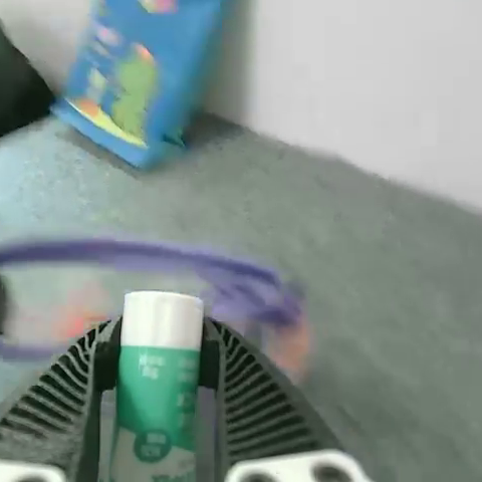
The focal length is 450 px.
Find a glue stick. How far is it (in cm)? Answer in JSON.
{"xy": [158, 386], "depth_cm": 11.1}
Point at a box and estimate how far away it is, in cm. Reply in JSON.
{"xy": [145, 70], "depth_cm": 53.6}
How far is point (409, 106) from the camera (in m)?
0.431
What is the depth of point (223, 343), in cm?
11.6
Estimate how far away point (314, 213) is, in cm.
44.3
